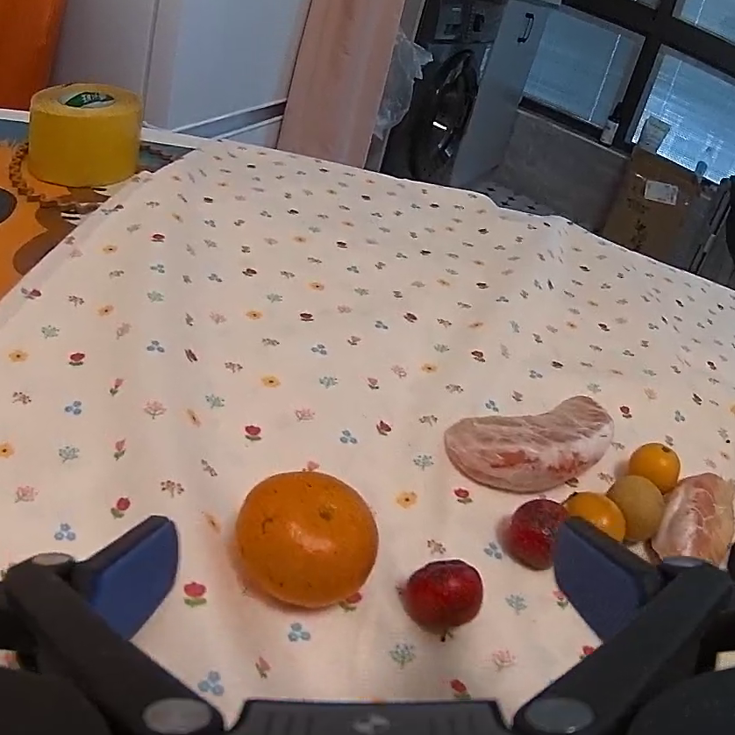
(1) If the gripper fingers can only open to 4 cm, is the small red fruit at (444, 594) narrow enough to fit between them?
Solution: yes
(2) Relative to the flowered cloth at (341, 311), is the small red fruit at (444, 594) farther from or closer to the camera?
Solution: closer
